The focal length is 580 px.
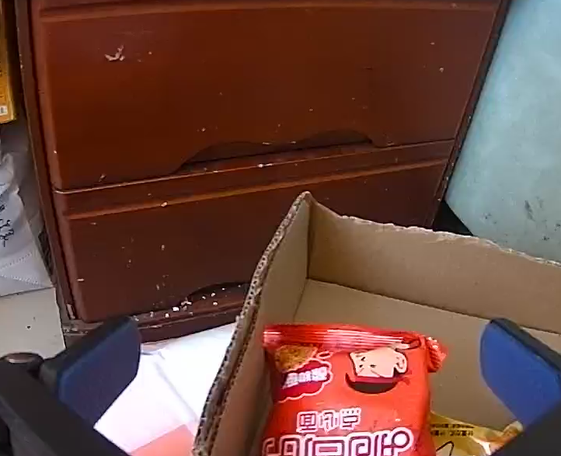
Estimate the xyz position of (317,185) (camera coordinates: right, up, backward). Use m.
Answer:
(0.037, 0.043, -0.584)

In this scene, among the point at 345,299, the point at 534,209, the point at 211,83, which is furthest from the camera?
the point at 534,209

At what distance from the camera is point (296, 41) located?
46.2cm

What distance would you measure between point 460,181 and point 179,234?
1.088ft

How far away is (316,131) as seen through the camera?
0.539 meters

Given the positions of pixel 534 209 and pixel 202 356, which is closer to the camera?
pixel 202 356

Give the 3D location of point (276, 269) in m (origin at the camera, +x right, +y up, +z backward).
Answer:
(-0.002, -0.021, -0.297)

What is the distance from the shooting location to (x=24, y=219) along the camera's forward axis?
0.644 m

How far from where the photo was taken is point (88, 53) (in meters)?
0.405

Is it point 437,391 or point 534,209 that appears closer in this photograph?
point 437,391

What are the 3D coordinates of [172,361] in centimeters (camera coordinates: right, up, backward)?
(-6.3, -7.7, -32.4)

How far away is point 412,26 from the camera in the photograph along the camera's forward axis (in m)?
0.490

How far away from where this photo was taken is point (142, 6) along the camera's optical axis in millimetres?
394

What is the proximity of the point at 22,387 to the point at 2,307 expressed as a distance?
70.0 cm

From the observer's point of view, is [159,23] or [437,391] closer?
[437,391]

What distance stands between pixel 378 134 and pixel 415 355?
36.3 centimetres

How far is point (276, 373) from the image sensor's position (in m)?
0.267

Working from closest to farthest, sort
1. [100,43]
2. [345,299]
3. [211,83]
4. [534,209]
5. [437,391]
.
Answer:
[437,391]
[345,299]
[100,43]
[211,83]
[534,209]

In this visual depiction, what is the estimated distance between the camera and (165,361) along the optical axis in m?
0.322

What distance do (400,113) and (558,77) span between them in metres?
0.163

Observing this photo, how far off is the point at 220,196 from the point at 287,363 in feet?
0.991

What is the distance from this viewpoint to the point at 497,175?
59.9 cm

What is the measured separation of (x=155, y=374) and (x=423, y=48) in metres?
0.379
